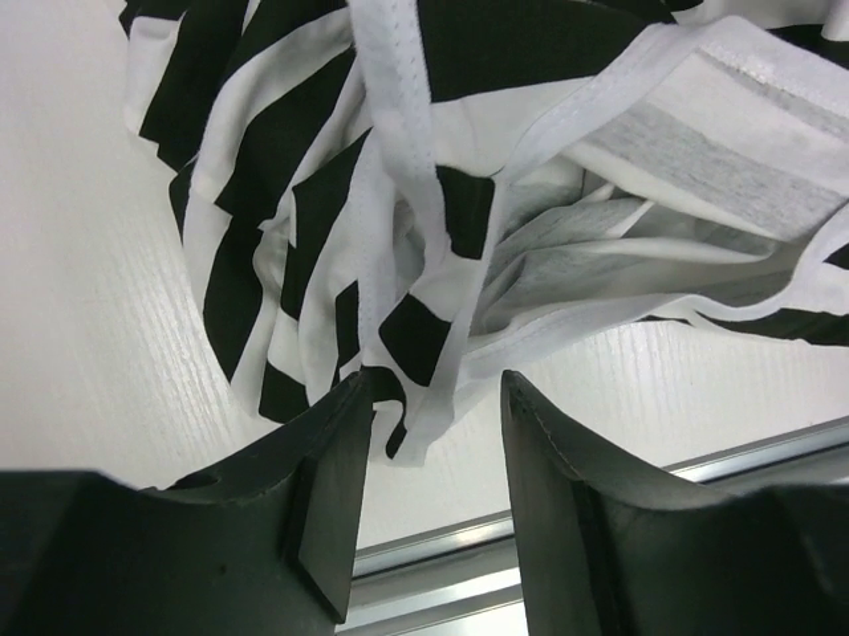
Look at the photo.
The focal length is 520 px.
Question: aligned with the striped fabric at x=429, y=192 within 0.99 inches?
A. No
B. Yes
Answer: A

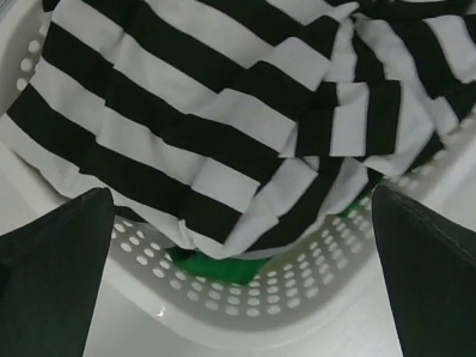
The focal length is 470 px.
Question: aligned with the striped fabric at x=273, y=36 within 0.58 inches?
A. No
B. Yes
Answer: A

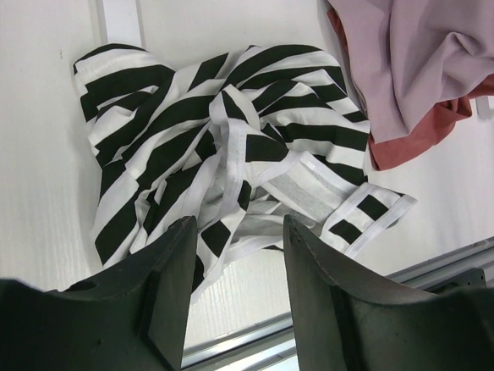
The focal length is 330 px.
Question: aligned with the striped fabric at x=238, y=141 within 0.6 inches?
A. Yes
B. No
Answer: B

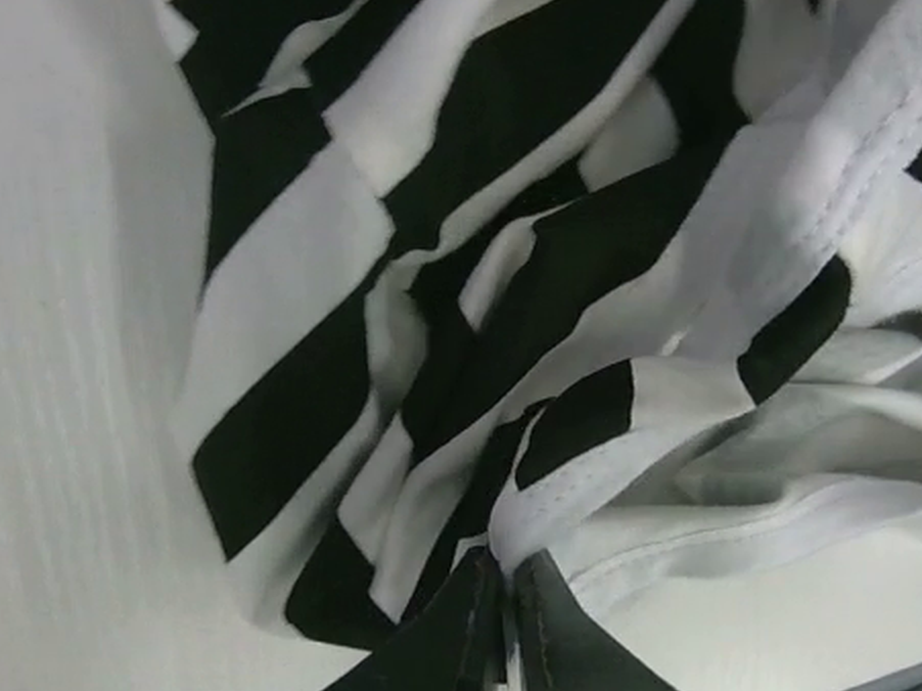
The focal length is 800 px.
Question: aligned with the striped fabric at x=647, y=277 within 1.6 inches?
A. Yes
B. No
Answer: B

